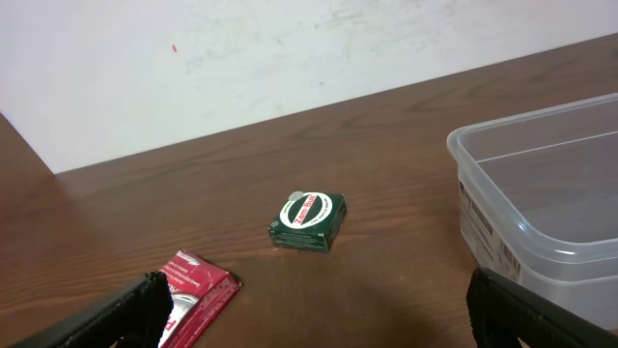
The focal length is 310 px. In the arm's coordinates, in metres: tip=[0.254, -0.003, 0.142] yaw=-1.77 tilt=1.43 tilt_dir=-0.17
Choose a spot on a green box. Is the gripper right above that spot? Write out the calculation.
Green box: pixel (308, 221)
Going straight down, the gripper lands: below the picture
Offset right in the picture ≈ -0.030 m
Offset up in the picture ≈ 0.174 m
Picture right, in the arm's axes = (cos(yaw), sin(yaw)) = (cos(-1.77), sin(-1.77)) = (-0.198, -0.980)
Picture up, in the arm's axes = (-sin(yaw), cos(yaw)) = (0.980, -0.198)
Move = offset right × picture right + offset up × picture up = -0.030 × (-0.198, -0.980) + 0.174 × (0.980, -0.198) = (0.176, -0.005) m
Target = tip + move = (0.254, -0.003) + (0.176, -0.005) = (0.430, -0.008) m
Distance to move = √(0.176² + (-0.005)²) = 0.176 m
Lined up (within 0.02 m)? 0.176 ≥ 0.02, so no
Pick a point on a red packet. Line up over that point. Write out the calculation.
Red packet: pixel (193, 296)
Going straight down, the gripper lands: below the picture
Offset right in the picture ≈ -0.127 m
Offset up in the picture ≈ 0.099 m
Picture right, in the arm's axes = (cos(yaw), sin(yaw)) = (cos(-1.77), sin(-1.77)) = (-0.198, -0.980)
Picture up, in the arm's axes = (-sin(yaw), cos(yaw)) = (0.980, -0.198)
Move = offset right × picture right + offset up × picture up = -0.127 × (-0.198, -0.980) + 0.099 × (0.980, -0.198) = (0.122, 0.105) m
Target = tip + move = (0.254, -0.003) + (0.122, 0.105) = (0.376, 0.102) m
Distance to move = √(0.122² + 0.105²) = 0.161 m
Already lined up (within 0.02 m)? 0.161 ≥ 0.02, so no
